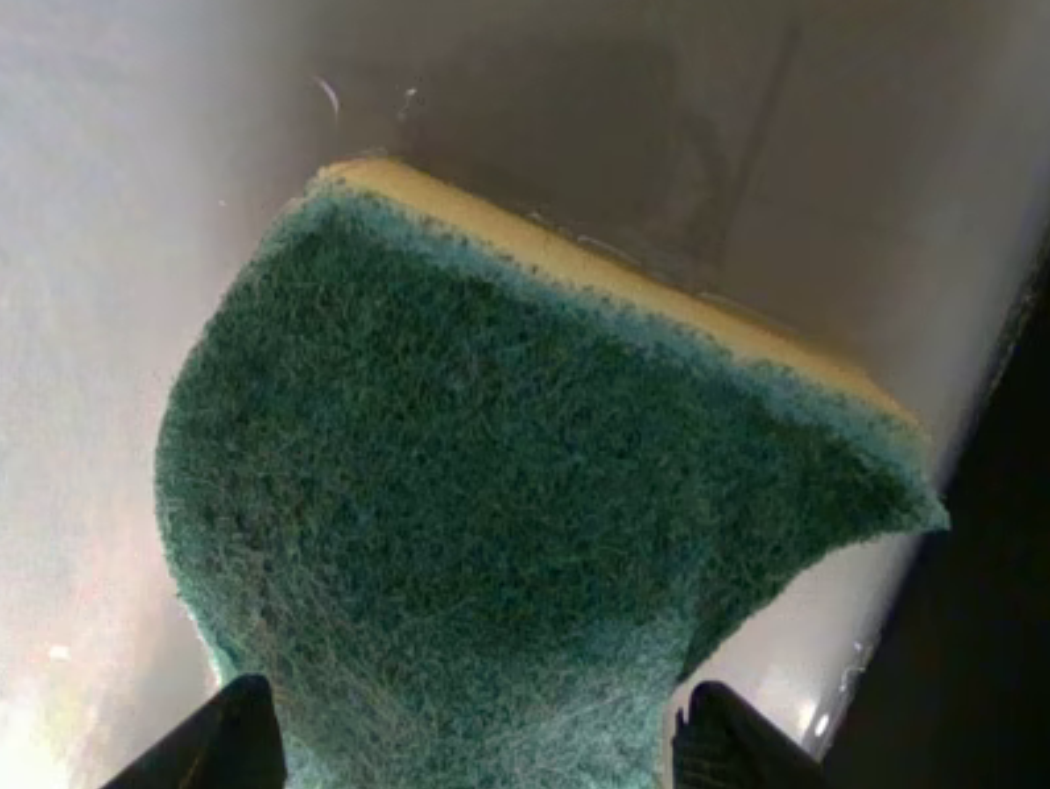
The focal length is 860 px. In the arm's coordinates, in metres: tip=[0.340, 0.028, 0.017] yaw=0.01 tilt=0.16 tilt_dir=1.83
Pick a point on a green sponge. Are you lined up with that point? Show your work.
Green sponge: at (510, 468)
Where the gripper would land: (470, 723)
Gap right in the image ≈ 0.004 m
Gap up in the image ≈ 0.032 m
Image right, in the arm's axes = (cos(yaw), sin(yaw)) = (cos(0.01), sin(0.01)) = (1.000, 0.010)
Image up, in the arm's axes = (-sin(yaw), cos(yaw)) = (-0.010, 1.000)
Move = gap right × image right + gap up × image up = 0.004 × (1.000, 0.010) + 0.032 × (-0.010, 1.000) = (0.004, 0.032) m
Goal = tip + move = (0.340, 0.028) + (0.004, 0.032) = (0.344, 0.060) m
Distance to move = √(0.004² + 0.032²) = 0.032 m
Lined up (within 0.02 m)? 0.032 ≥ 0.02, so no
